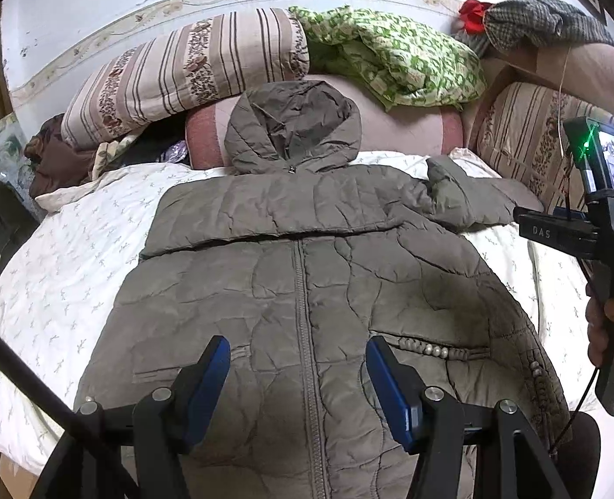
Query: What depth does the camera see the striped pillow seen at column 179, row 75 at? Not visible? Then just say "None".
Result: The striped pillow seen at column 179, row 75 sits about 513 mm away.
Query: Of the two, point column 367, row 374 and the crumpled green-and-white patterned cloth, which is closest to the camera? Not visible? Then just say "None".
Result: point column 367, row 374
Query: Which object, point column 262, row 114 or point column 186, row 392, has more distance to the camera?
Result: Point column 262, row 114 is deeper.
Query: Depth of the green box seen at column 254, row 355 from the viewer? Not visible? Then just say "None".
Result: None
